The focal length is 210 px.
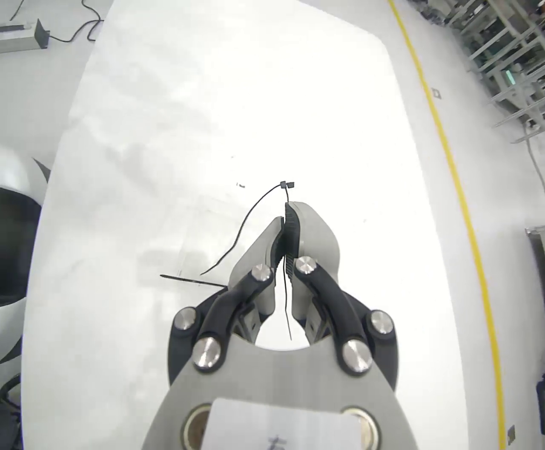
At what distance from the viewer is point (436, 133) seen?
1.72m

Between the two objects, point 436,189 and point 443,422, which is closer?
point 443,422

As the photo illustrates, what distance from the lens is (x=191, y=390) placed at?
0.05 m

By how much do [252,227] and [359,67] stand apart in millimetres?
437

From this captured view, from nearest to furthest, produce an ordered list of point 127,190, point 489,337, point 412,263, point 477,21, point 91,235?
1. point 91,235
2. point 127,190
3. point 412,263
4. point 489,337
5. point 477,21

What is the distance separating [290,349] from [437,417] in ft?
0.91

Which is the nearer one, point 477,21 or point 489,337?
point 489,337

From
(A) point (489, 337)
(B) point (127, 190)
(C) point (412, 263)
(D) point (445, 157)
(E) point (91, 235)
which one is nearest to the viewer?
(E) point (91, 235)

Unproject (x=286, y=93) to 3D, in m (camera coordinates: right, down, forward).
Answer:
(0.014, -0.214, 0.348)

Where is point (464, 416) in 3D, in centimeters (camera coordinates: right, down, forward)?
(30.9, 33.5, 29.9)

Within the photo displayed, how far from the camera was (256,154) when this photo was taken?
0.30 metres

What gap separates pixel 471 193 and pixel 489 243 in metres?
0.43

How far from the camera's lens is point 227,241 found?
254 millimetres

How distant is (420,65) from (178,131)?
2.67 meters

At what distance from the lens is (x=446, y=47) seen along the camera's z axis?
2310mm

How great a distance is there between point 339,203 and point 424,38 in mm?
3122

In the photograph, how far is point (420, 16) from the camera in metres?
2.33

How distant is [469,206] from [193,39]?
2.14m

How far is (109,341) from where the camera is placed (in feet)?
0.61

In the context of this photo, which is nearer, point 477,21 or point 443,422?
point 443,422

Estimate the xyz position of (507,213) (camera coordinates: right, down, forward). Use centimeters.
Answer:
(212.9, -3.5, 179.0)

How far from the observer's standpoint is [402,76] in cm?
177.7

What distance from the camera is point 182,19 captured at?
12.34 inches
